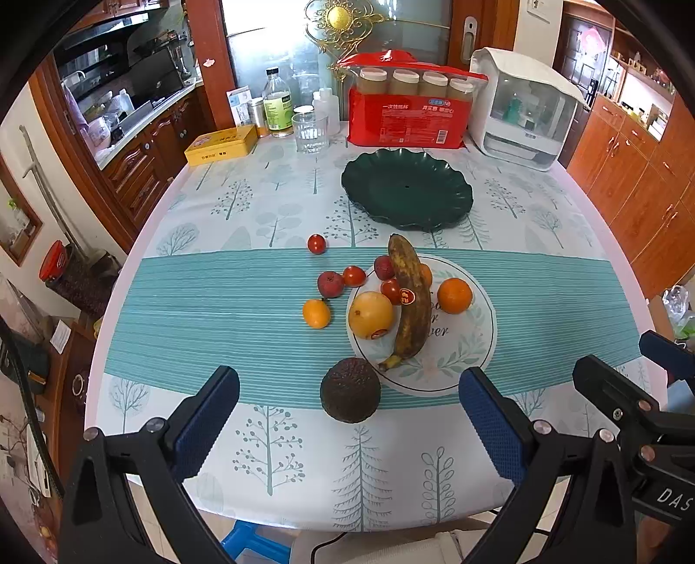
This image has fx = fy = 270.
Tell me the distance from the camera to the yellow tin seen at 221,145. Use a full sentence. The yellow tin seen at 221,145 sits 53.0 cm from the camera.
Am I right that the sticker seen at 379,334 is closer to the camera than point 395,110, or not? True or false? True
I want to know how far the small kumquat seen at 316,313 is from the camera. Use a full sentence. From the viewpoint of this photo, the small kumquat seen at 316,313 is 30.9 cm away.
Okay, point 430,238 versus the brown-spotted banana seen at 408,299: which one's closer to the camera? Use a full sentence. Checking point 430,238 against the brown-spotted banana seen at 408,299, the one with less depth is the brown-spotted banana seen at 408,299.
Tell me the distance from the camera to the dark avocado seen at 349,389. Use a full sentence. Along the camera's viewing axis, the dark avocado seen at 349,389 is 23.7 cm out.
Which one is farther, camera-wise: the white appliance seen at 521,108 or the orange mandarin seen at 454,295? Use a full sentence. Between the orange mandarin seen at 454,295 and the white appliance seen at 521,108, the one that lies farther from the camera is the white appliance.
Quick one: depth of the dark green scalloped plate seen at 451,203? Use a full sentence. Relative to the camera, the dark green scalloped plate seen at 451,203 sits at a depth of 43.2 cm.
